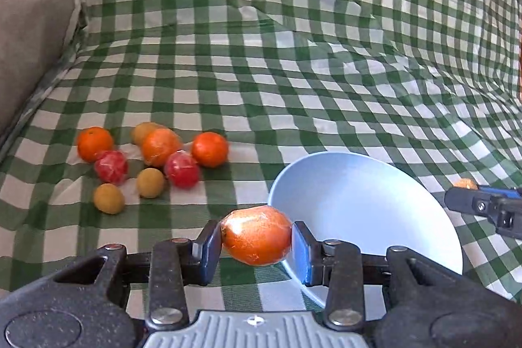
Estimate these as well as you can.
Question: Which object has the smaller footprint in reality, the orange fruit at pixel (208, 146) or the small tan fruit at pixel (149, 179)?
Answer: The small tan fruit

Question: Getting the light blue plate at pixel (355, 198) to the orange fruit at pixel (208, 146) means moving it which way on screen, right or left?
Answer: Left

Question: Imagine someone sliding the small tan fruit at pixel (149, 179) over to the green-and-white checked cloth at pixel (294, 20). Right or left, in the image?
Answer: Right

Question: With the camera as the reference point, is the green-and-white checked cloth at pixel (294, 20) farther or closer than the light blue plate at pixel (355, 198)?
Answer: Farther

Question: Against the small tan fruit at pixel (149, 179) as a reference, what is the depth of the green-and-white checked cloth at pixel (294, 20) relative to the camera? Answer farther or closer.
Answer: Farther

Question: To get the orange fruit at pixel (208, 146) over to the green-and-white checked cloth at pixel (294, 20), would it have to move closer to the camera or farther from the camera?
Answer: Farther

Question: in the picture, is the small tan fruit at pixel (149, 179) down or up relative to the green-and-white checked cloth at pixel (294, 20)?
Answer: Down

